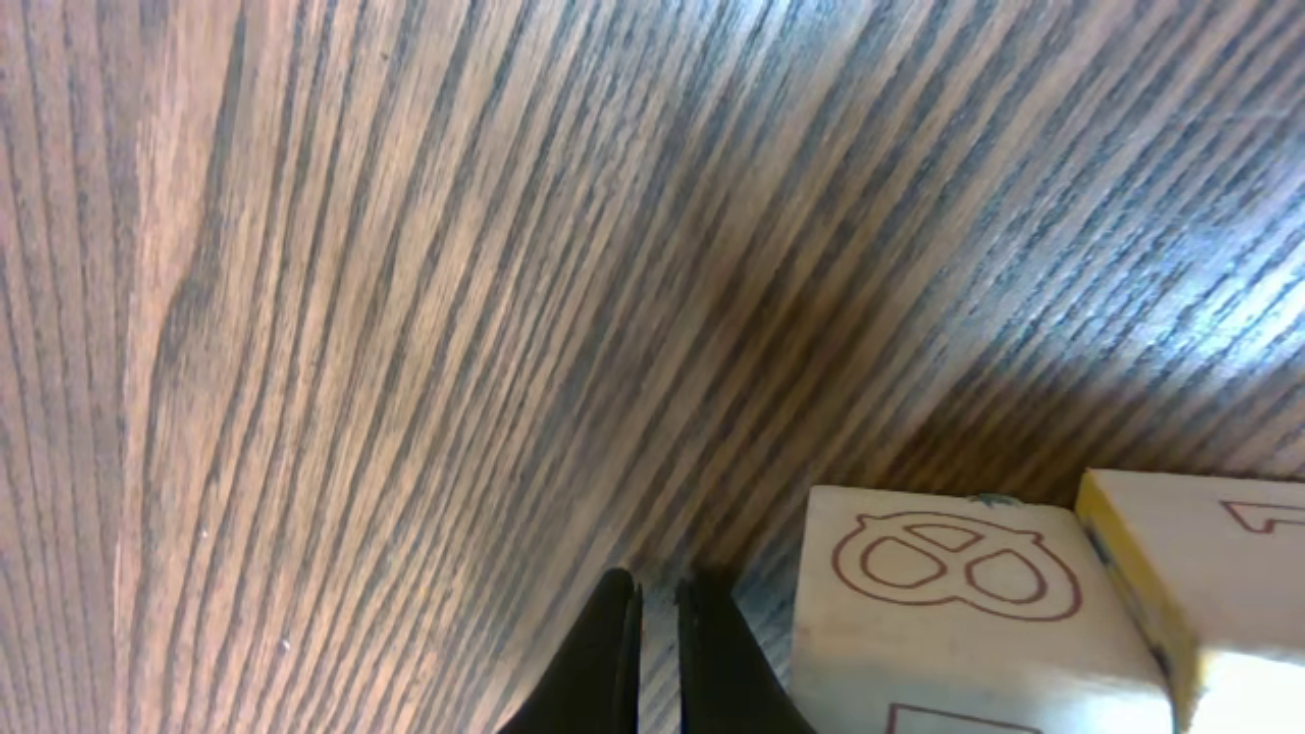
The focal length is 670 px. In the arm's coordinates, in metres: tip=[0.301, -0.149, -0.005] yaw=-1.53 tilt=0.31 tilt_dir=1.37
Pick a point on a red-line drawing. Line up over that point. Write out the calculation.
Red-line drawing: at (959, 543)
Spot straight below the gripper: (657, 582)
Offset right in the image ≈ 0.037 m
Offset up in the image ≈ 0.024 m
Image right, in the arm's axes = (cos(yaw), sin(yaw)) = (cos(-1.53), sin(-1.53)) = (0.041, -0.999)
Image up, in the arm's axes = (-sin(yaw), cos(yaw)) = (0.999, 0.041)
Move = offset right × image right + offset up × image up = 0.037 × (0.041, -0.999) + 0.024 × (0.999, 0.041) = (0.025, -0.036) m
New position = tip + move = (0.301, -0.149) + (0.025, -0.036) = (0.326, -0.185) m
Length of the move = √(0.025² + (-0.036)²) = 0.044 m
Already lined up (within 0.02 m)? 0.044 ≥ 0.02, so no
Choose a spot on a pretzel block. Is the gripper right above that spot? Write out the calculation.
Pretzel block: at (967, 635)
Spot straight below the gripper: (657, 582)
Offset right in the image ≈ 0.037 m
Offset up in the image ≈ 0.024 m (as if seen from straight overhead; perspective puts the point's pixel below the landing spot)
Image right, in the arm's axes = (cos(yaw), sin(yaw)) = (cos(-1.53), sin(-1.53)) = (0.041, -0.999)
Image up, in the arm's axes = (-sin(yaw), cos(yaw)) = (0.999, 0.041)
Move = offset right × image right + offset up × image up = 0.037 × (0.041, -0.999) + 0.024 × (0.999, 0.041) = (0.025, -0.036) m
New position = tip + move = (0.301, -0.149) + (0.025, -0.036) = (0.326, -0.185) m
Length of the move = √(0.025² + (-0.036)²) = 0.044 m
Lined up (within 0.02 m)? 0.044 ≥ 0.02, so no
